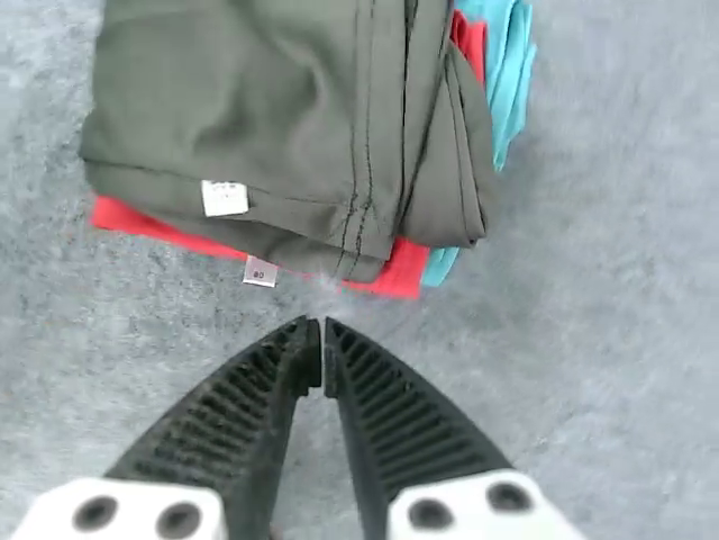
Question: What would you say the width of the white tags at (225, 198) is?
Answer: 1.6 cm

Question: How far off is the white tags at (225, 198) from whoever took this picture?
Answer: 18.7 cm

